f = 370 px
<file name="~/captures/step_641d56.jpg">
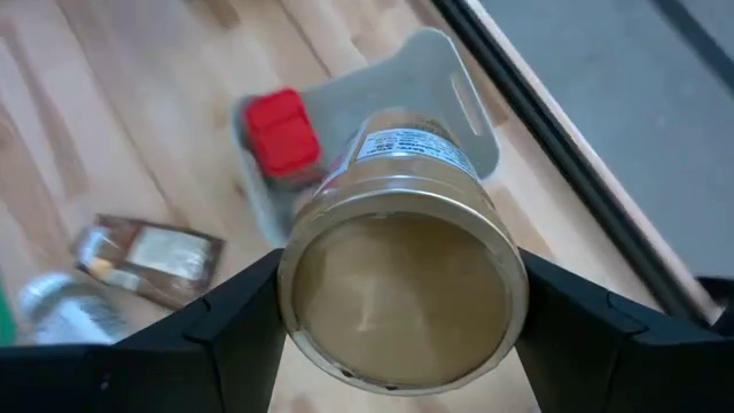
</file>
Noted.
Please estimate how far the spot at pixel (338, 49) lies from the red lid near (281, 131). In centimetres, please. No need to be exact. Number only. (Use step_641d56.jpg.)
15
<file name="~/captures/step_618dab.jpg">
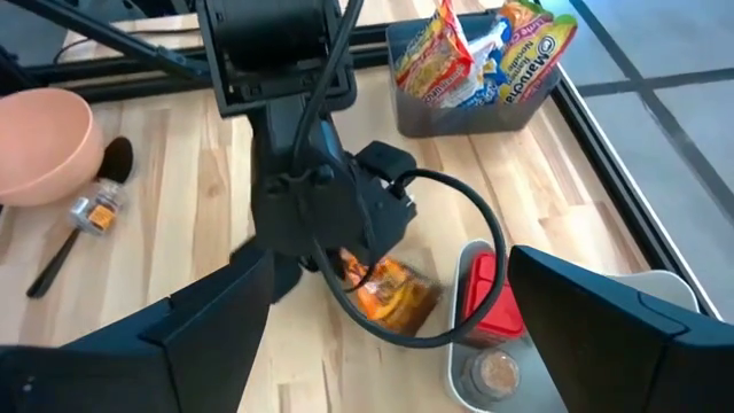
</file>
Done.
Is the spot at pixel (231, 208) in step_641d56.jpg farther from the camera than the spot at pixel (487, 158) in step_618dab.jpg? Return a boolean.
False
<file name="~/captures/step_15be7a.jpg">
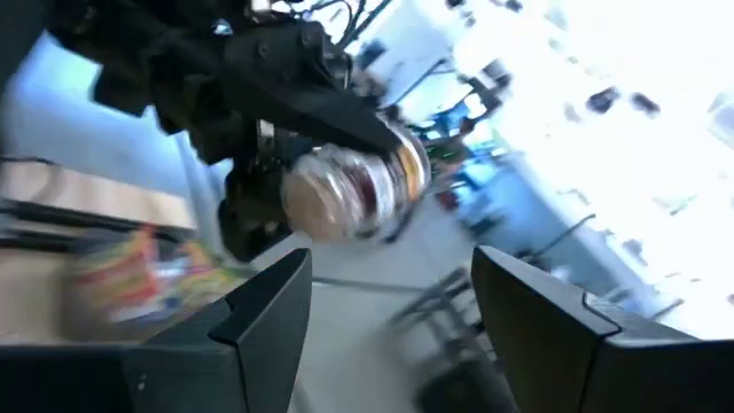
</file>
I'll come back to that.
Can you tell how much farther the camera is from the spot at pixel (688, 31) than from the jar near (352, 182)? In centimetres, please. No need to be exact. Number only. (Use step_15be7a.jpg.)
342
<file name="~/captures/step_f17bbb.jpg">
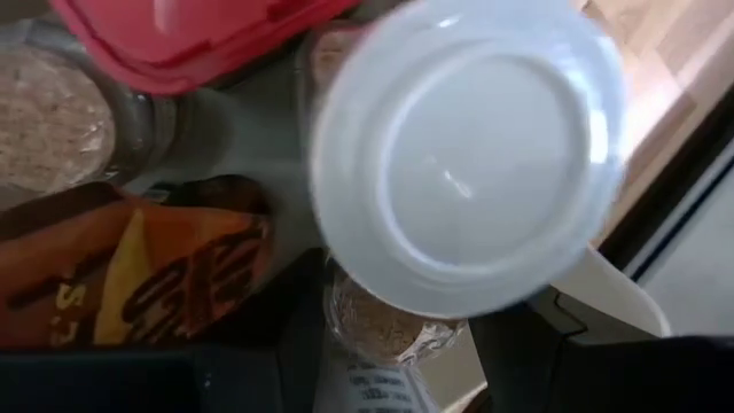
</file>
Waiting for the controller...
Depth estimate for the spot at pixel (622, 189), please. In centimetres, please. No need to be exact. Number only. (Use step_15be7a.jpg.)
408
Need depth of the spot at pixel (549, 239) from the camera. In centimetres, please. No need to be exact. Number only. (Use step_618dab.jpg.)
42
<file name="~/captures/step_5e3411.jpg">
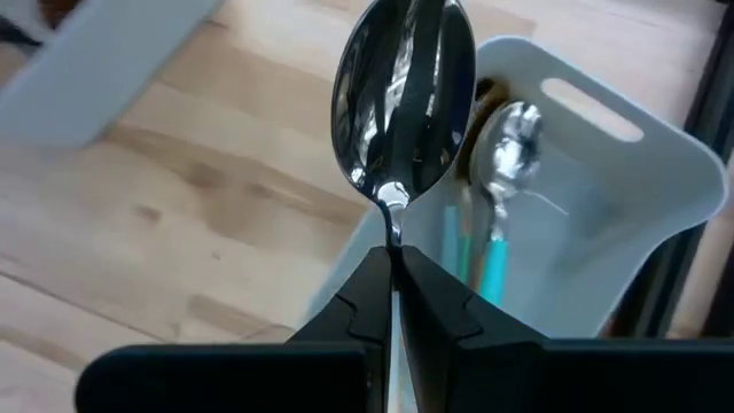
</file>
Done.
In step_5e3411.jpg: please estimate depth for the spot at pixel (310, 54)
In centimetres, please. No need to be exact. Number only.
27
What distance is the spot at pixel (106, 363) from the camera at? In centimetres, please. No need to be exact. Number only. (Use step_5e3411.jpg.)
4
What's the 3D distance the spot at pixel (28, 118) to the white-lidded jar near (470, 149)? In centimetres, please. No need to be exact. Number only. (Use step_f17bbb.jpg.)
8
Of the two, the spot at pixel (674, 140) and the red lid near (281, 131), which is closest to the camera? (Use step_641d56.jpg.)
red lid near (281, 131)
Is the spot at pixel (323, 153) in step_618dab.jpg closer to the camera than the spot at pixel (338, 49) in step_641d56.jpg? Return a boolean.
True
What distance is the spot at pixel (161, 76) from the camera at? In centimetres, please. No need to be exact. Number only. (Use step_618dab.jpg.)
54
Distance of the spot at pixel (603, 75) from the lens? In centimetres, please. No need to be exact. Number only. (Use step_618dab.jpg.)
180
